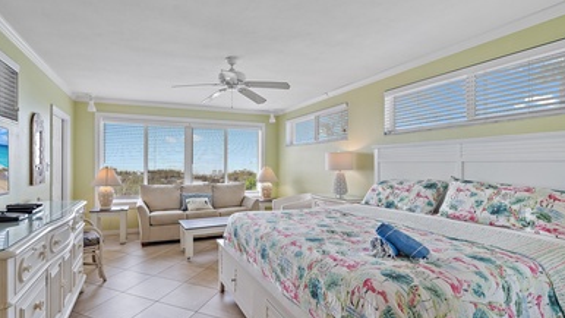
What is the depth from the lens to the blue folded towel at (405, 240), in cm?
151.4
